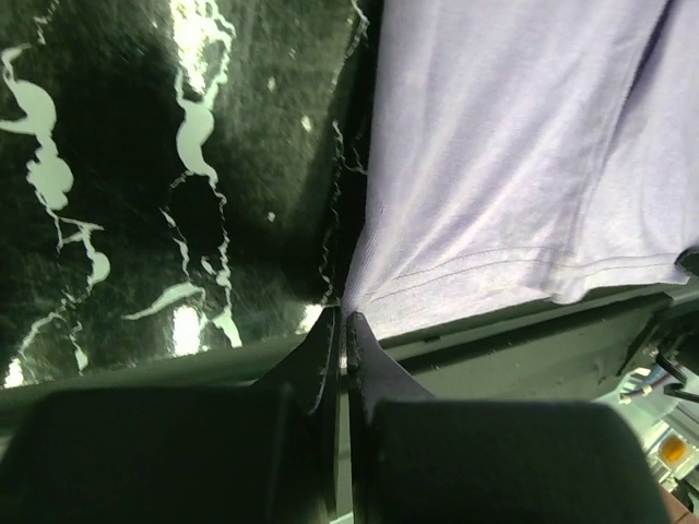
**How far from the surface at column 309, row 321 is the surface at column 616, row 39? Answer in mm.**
Approximately 158 mm.

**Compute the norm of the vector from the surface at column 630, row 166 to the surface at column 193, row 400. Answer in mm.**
Approximately 233 mm.

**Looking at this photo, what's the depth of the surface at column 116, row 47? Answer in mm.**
Approximately 90 mm.

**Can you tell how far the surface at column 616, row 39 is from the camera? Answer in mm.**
Approximately 159 mm.

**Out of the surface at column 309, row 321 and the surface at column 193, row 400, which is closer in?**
The surface at column 193, row 400.

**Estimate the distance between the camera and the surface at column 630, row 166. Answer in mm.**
Approximately 204 mm.

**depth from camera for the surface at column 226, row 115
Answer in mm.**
Approximately 109 mm.

